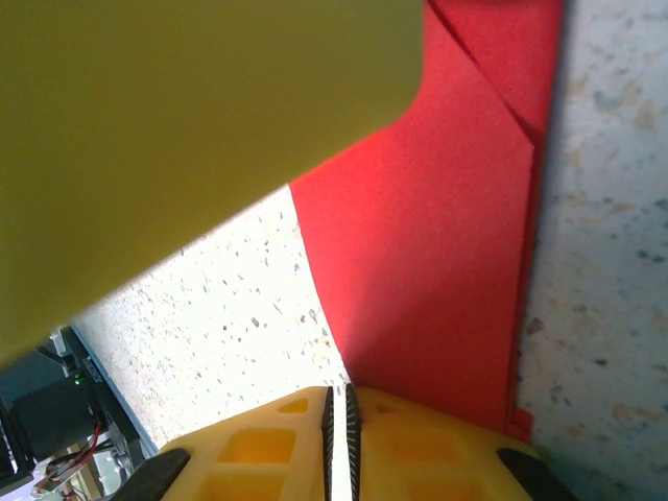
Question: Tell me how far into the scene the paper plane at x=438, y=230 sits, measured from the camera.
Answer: approx. 63 millimetres

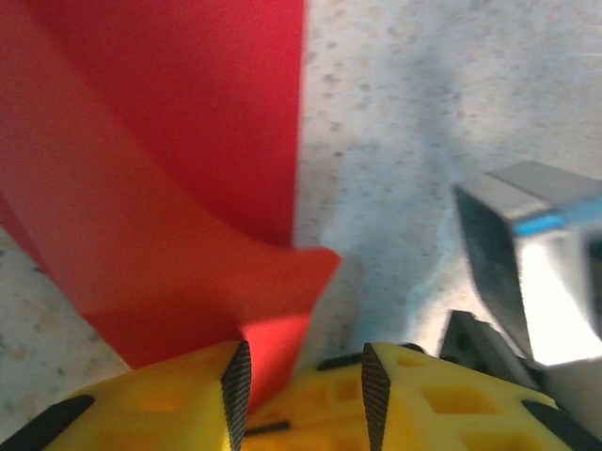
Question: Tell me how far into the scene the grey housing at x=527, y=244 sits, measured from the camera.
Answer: approx. 77 millimetres

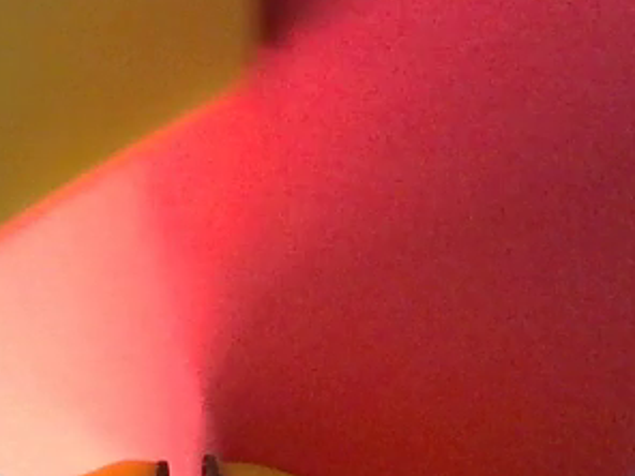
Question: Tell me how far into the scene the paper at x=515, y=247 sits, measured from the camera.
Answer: approx. 73 millimetres

